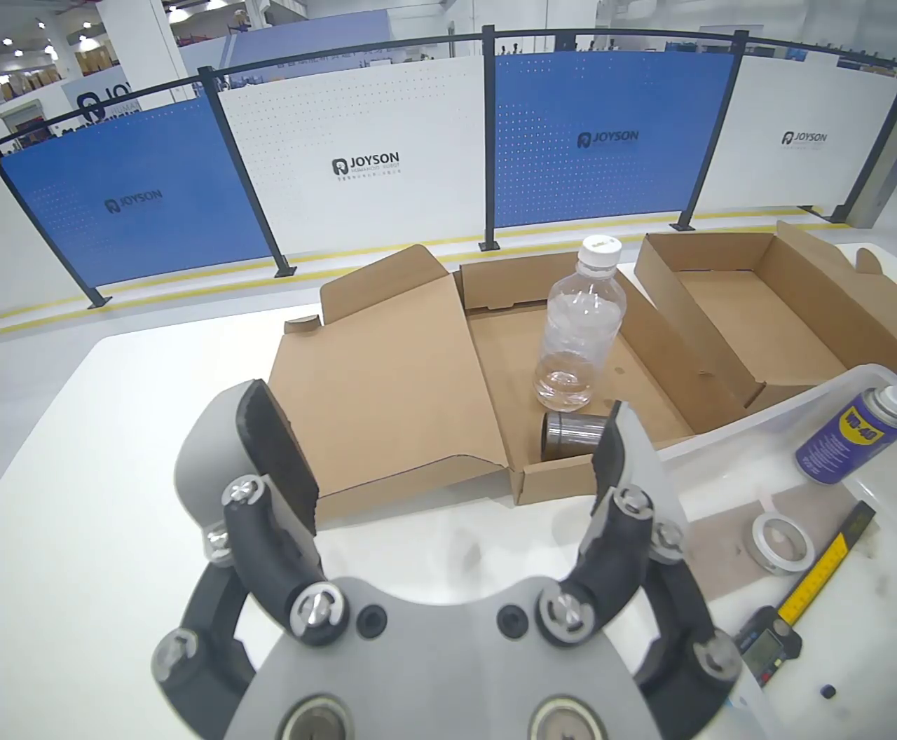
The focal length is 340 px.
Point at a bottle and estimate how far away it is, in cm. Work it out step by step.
Location: (586, 304)
Edge pixels: (546, 317), (618, 330)
Span in the image = sqrt((618 - 546)^2 + (330 - 317)^2) = 73 px
Actual span ≈ 6.1 cm
Depth = focal length * actual span / span in the image = 340 * 6.1 / 73 = 28.4 cm
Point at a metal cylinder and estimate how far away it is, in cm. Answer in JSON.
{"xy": [568, 435], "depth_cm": 29.6}
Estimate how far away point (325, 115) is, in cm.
174.3
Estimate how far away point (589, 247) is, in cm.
25.1
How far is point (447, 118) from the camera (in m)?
1.808
